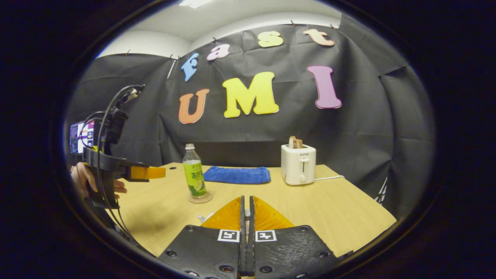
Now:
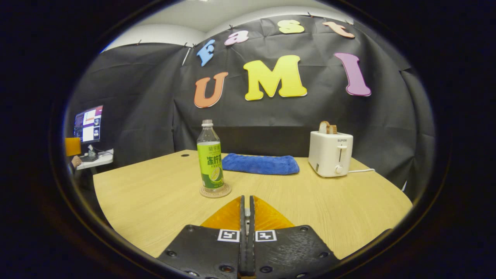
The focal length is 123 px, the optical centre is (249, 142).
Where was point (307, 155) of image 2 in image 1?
[279, 165]
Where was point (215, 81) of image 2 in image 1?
[197, 98]
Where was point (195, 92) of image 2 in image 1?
[179, 107]
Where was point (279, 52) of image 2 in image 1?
[256, 69]
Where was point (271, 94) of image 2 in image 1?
[247, 112]
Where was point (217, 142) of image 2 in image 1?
[199, 161]
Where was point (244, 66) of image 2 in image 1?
[223, 84]
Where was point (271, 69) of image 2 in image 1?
[247, 87]
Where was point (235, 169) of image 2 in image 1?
[216, 180]
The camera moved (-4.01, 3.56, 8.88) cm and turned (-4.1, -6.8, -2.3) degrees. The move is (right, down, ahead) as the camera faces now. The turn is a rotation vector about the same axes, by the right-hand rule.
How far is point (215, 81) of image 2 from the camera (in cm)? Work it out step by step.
Match in image 1: (197, 98)
Lens distortion: too large to triangulate
Estimated depth: about 79.2 cm
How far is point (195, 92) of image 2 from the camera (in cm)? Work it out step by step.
Match in image 1: (179, 107)
Lens distortion: too large to triangulate
Estimated depth: about 88.6 cm
